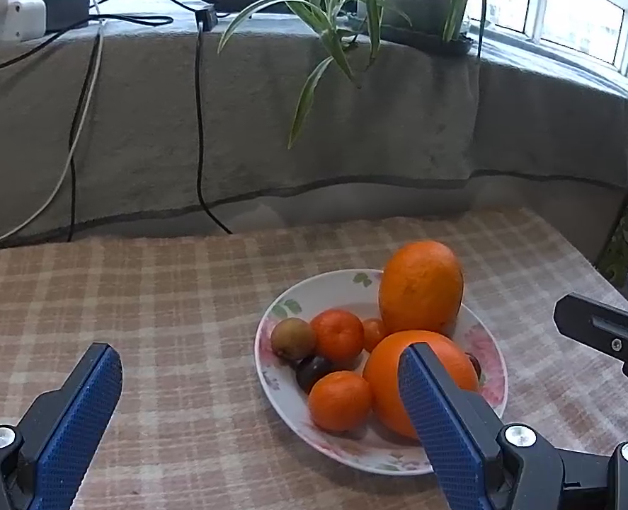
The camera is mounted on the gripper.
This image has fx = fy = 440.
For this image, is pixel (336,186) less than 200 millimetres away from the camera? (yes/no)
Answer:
No.
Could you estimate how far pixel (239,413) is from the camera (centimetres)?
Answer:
Roughly 27.2 centimetres.
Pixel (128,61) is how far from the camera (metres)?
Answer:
The depth is 0.323 metres.
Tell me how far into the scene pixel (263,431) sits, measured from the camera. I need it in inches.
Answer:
That's 10.4 inches.
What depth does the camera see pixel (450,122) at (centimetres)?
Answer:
Pixel (450,122) sits about 44.4 centimetres away.
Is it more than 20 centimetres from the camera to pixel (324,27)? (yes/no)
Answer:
Yes.
